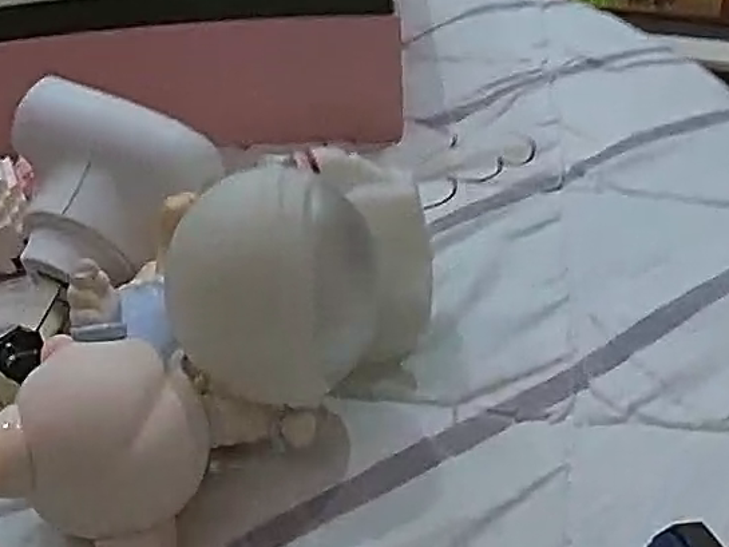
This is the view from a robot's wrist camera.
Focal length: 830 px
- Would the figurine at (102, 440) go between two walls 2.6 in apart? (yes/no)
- yes
